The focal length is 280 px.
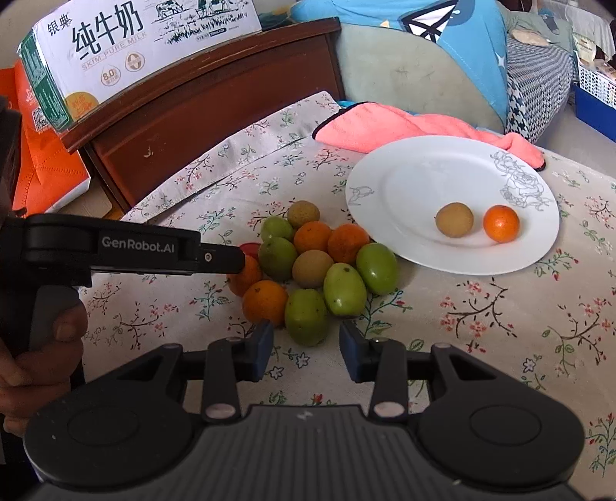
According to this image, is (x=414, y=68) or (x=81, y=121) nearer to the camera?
(x=81, y=121)

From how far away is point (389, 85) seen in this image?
42.3 centimetres

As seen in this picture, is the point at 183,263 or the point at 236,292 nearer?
the point at 183,263

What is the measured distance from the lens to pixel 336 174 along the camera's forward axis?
30.9 cm

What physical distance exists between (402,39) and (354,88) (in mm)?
164

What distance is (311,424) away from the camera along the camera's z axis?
5.3 centimetres

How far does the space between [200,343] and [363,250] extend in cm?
13.8

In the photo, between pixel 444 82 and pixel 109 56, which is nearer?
pixel 109 56

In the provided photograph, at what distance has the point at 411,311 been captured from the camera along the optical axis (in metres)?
0.174

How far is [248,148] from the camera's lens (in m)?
0.401

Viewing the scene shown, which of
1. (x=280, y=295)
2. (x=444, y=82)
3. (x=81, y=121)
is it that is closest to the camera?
(x=280, y=295)

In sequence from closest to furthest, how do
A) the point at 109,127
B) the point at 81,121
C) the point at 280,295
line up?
1. the point at 280,295
2. the point at 81,121
3. the point at 109,127

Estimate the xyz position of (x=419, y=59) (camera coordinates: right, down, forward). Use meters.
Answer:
(0.181, -0.312, 0.341)

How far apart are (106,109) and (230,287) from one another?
289 mm

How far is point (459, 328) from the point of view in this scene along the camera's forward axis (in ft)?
0.513

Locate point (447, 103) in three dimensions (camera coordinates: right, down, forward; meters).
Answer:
(0.226, -0.244, 0.360)

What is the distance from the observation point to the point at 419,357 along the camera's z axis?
0.087 m

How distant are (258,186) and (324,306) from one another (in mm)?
203

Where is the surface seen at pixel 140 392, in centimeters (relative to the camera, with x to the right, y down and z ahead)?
(-4.0, 3.3, 5.7)

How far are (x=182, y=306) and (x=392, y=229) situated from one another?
18.6 centimetres

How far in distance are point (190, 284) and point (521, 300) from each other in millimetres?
269

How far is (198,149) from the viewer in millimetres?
385

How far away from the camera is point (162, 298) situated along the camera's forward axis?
246mm
